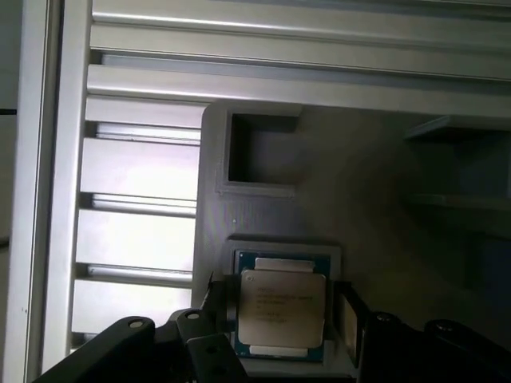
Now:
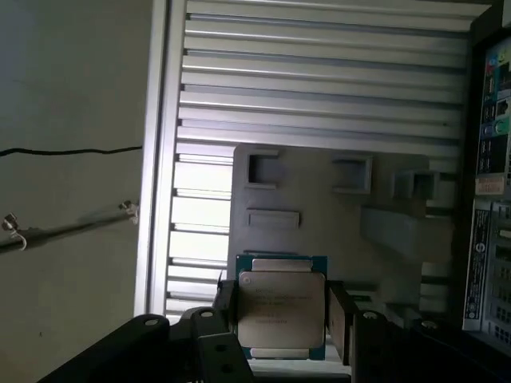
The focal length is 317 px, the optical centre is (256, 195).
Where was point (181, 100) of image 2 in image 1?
[96, 12]
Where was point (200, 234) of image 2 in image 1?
[137, 286]
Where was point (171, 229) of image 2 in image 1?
[78, 275]
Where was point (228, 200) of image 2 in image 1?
[193, 219]
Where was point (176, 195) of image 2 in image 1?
[87, 206]
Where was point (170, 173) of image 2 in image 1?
[75, 162]
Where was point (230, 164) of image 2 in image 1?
[195, 144]
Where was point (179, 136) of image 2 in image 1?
[92, 85]
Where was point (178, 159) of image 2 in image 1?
[92, 134]
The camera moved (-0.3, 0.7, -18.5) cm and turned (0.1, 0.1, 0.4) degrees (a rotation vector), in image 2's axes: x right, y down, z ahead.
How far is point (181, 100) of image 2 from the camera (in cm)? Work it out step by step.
In image 1: (96, 12)
Lens distortion: small
Without the rotation = (96, 12) rotated by (-0.1, -0.1, -0.4) degrees = (94, 14)
Shift in x = 94 - 181 = -87 px
Pixels from centre = 94 - 256 = -162 px
Depth = (focal length × move right - pixels from centre × move ahead) / shift = (317 × (-0.3) - (-162) × (-18.5)) / (-87) = (-95.1 - 2997) / (-87) = -3092.1 / (-87) = 35.5 cm
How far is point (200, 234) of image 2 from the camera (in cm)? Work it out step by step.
In image 1: (137, 286)
Lens distortion: small
Without the rotation = (137, 286) rotated by (-0.1, -0.1, -0.4) degrees = (137, 287)
Shift in x = 137 - 200 = -63 px
Pixels from centre = 137 - 256 = -119 px
Depth = (focal length × move right - pixels from centre × move ahead) / shift = (317 × (-0.3) - (-119) × (-18.5)) / (-63) = (-95.1 - 2201.5) / (-63) = -2296.6 / (-63) = 36.5 cm
